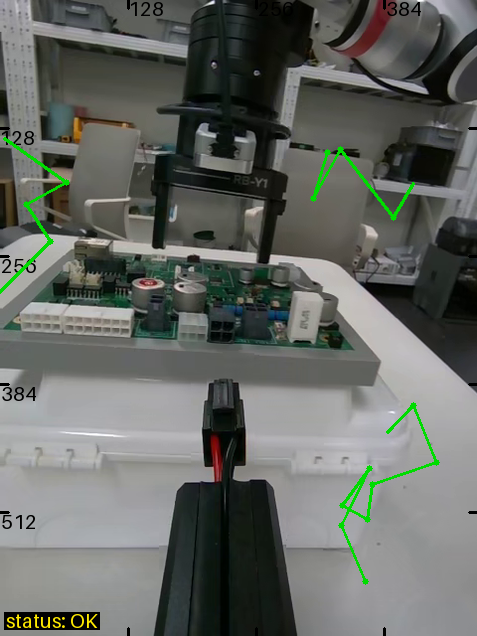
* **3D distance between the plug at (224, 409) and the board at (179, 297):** 10.6 centimeters
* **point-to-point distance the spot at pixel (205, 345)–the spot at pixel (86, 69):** 298.1 centimeters
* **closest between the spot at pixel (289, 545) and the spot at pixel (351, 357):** the spot at pixel (351, 357)
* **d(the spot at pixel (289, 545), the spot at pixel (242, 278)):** 18.5 centimeters
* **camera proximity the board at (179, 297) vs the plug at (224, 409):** the plug
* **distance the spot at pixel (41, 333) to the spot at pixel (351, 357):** 15.3 centimeters
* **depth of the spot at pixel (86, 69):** 250.8 centimeters
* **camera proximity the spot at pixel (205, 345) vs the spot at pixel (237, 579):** the spot at pixel (237, 579)
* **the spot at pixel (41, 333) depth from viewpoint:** 18.7 centimeters
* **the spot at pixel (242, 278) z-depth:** 28.6 centimeters
